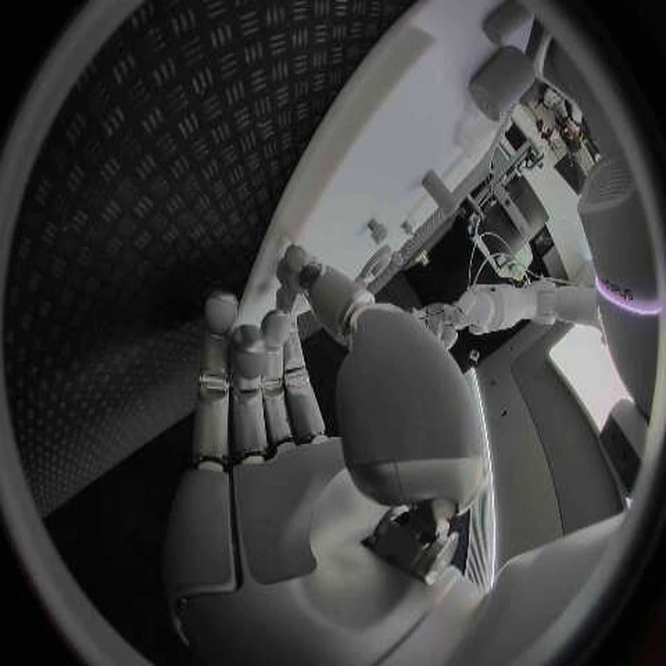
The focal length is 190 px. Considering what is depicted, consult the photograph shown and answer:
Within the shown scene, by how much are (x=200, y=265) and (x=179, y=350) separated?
0.065 meters

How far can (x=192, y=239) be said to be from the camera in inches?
2.65

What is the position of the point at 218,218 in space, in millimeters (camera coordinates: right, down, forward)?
(-50, -42, 71)

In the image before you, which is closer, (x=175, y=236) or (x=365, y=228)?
(x=175, y=236)

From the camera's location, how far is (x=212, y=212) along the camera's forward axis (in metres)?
0.066

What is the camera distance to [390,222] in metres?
0.181

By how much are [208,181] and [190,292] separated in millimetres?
53

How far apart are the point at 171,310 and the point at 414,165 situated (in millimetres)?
178

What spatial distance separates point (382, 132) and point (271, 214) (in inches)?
2.61

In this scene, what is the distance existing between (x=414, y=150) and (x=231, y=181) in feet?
0.365

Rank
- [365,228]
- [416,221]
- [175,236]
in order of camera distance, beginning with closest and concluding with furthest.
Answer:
[175,236]
[365,228]
[416,221]

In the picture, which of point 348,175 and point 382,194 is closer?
point 348,175

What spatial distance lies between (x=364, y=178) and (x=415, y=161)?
0.056 m

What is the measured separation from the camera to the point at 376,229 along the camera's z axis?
0.440 feet

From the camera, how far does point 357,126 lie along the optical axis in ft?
0.197

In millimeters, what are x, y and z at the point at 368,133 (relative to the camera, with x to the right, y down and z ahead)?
(18, -69, 63)

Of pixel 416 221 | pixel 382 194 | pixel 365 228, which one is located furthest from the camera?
pixel 416 221

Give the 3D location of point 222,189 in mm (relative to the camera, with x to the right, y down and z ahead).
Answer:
(-44, -48, 62)

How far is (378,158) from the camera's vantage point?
0.080m

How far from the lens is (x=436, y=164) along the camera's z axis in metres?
0.134

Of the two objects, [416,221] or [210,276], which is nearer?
[210,276]

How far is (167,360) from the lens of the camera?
10.6cm

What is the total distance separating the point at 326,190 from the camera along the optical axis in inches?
3.05
